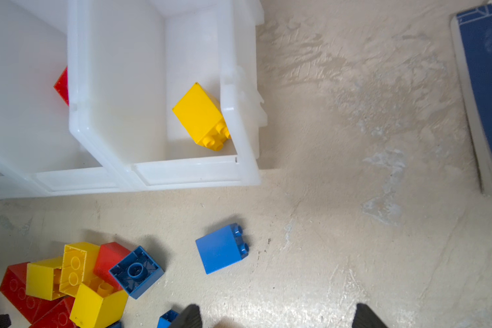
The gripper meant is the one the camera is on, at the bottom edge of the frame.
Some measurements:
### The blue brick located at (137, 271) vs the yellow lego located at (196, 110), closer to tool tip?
The yellow lego

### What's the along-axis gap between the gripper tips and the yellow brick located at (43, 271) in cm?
11.5 centimetres

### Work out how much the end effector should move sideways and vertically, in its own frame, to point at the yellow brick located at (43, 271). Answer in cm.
24.5 centimetres to the left, then 8.6 centimetres down

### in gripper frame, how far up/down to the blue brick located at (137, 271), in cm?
8.0 centimetres down

